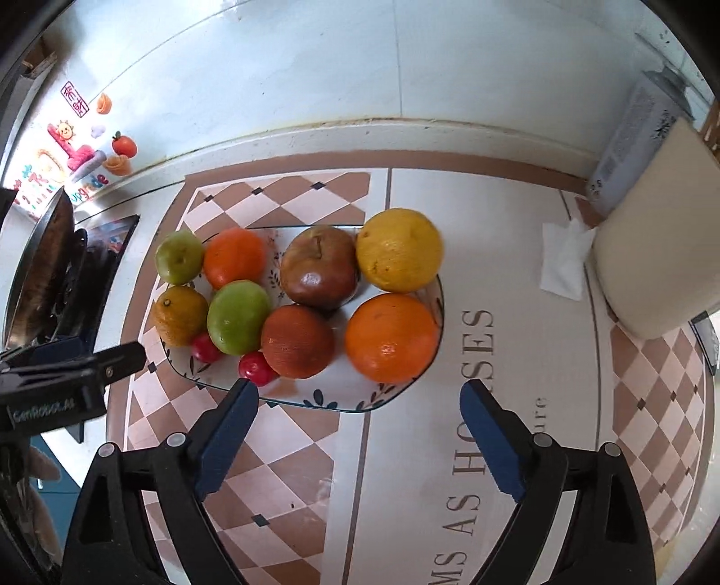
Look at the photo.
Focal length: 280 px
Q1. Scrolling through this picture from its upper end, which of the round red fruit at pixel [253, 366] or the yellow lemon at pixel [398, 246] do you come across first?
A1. the yellow lemon

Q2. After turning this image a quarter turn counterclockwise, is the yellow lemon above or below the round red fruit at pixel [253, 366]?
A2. above

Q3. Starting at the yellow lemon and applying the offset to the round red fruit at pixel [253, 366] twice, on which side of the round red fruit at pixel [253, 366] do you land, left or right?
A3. left

